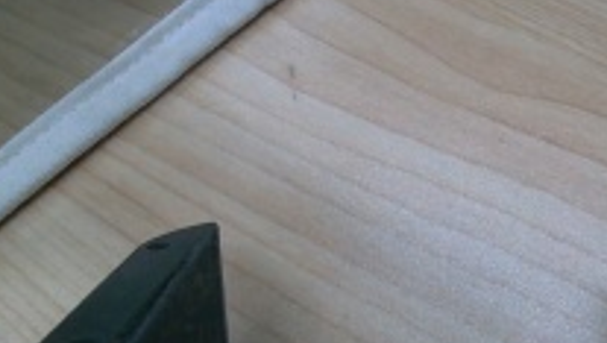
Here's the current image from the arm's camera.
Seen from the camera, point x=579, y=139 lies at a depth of 12.7cm.
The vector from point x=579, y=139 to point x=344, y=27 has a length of 5.9cm.
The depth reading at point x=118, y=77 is 14.8cm.
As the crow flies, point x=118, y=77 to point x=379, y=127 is 5.9cm.
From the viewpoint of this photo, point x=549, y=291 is 11.1cm away.
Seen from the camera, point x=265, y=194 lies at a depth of 12.9cm.
